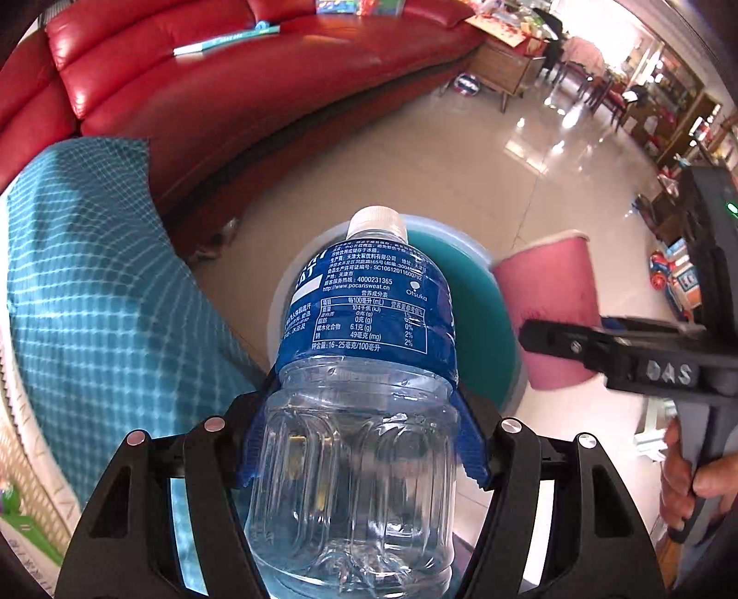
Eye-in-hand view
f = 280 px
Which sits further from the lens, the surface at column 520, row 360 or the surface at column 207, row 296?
surface at column 207, row 296
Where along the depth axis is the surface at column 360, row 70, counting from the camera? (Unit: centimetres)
54.8
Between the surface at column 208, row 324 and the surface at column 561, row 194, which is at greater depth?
surface at column 561, row 194
